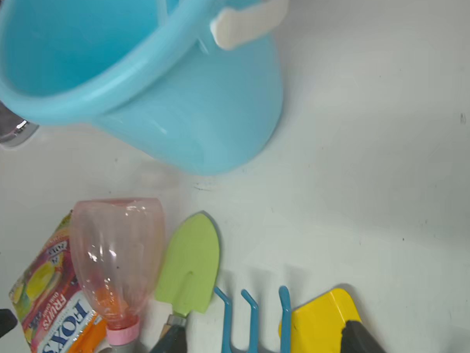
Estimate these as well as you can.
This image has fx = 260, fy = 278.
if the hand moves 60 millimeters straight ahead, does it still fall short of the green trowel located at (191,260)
yes

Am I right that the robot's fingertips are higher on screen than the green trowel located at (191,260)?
No.

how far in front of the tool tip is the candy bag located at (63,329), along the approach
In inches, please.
Still 5.2 inches.

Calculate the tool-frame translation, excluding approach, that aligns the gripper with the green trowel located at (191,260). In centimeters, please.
You'd move 5.8 centimeters to the left and 10.9 centimeters down.

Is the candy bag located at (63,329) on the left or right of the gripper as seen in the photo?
From what I can see, left.

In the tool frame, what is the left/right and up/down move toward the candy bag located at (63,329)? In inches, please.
To center the candy bag located at (63,329) on the tool axis, the gripper moves 8.2 inches to the left and 7.3 inches down.

